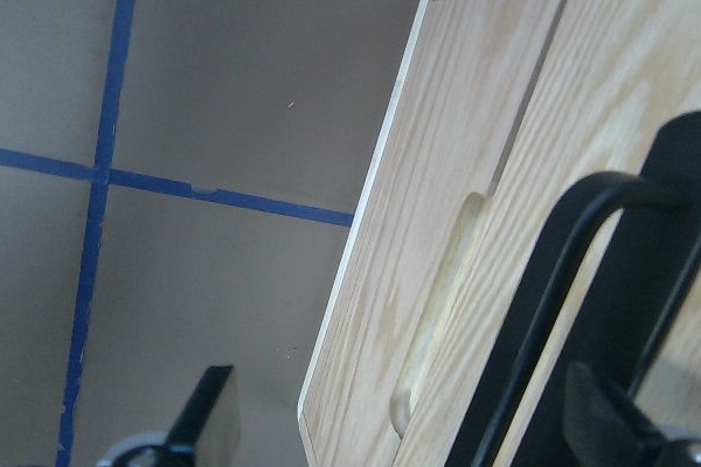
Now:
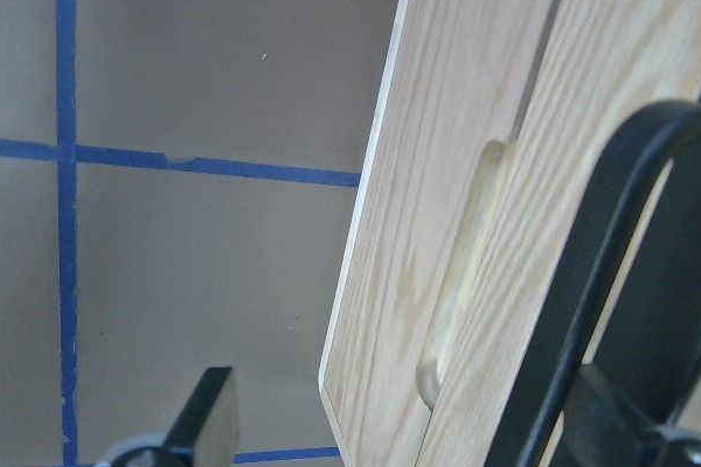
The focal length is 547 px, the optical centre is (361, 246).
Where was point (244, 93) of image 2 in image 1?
[264, 137]
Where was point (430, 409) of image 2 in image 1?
[400, 437]
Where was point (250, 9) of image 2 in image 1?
[277, 64]
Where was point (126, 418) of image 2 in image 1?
[121, 430]
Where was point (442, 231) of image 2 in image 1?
[429, 272]
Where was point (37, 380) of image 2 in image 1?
[43, 383]
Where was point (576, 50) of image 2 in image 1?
[548, 122]
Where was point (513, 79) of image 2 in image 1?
[497, 142]
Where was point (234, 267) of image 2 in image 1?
[238, 294]
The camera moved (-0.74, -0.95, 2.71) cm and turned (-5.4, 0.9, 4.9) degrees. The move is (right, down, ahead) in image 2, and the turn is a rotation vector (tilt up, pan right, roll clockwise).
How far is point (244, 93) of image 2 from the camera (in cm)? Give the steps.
Same point in image 1: (264, 137)
Lens distortion: small
Corrected for the turn = (264, 137) rotated by (5.4, -0.9, -4.9) degrees = (241, 91)
Disparity in x = 241 - 244 = -3 px, too small to triangulate
Depth by eye ~ 32.7 cm
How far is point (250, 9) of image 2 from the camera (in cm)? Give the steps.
Same point in image 1: (277, 64)
Lens distortion: small
Corrected for the turn = (277, 64) rotated by (5.4, -0.9, -4.9) degrees = (247, 13)
Disparity in y = 13 - 9 = 4 px, too small to triangulate
Depth by eye ~ 31.1 cm
